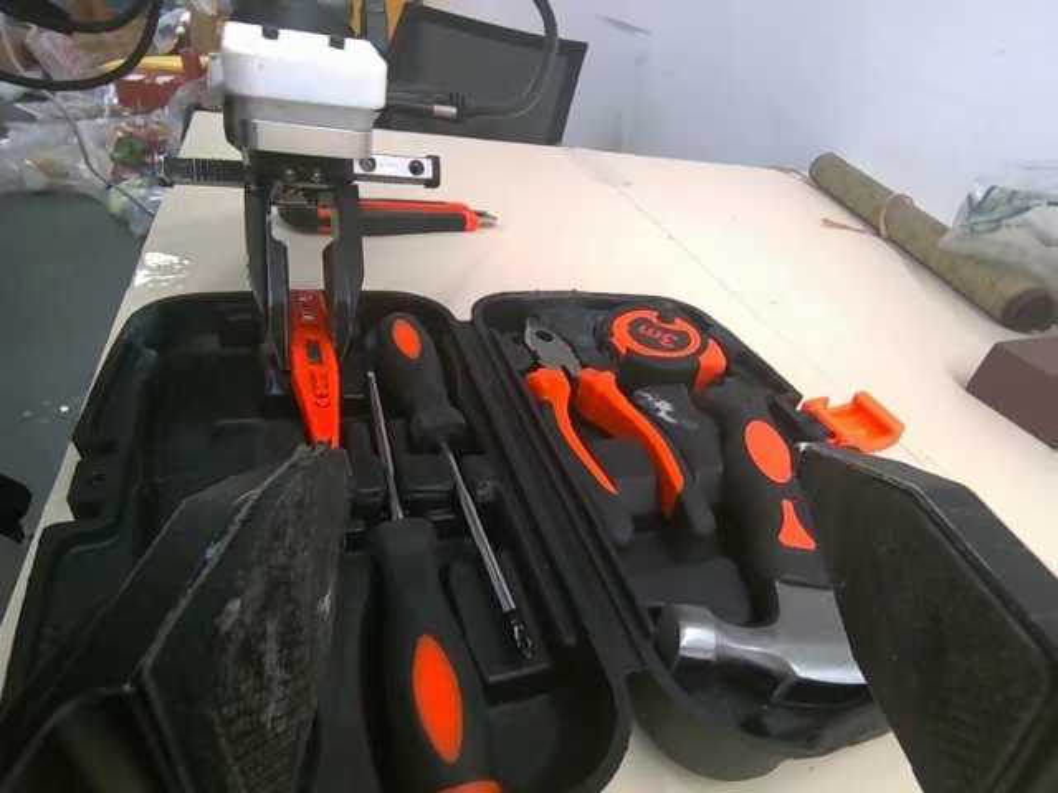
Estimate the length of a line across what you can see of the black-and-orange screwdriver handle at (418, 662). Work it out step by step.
Real size ≈ 2.4 cm
Opposite edges: (381, 670), (468, 652)
Size in the image = √((468 - 381)² + (670 - 652)²) = 89 px
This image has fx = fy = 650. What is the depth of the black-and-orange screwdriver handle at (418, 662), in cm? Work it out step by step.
Depth = focal length · real size / size in the image = 650 · 2.4 / 89 = 17.5 cm
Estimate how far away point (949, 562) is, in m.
0.06
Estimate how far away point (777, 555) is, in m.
0.22
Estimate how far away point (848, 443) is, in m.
0.28
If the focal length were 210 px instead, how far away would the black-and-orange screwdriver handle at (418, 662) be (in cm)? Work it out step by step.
Depth = focal length · real size / size in the image = 210 · 2.4 / 89 = 5.7 cm
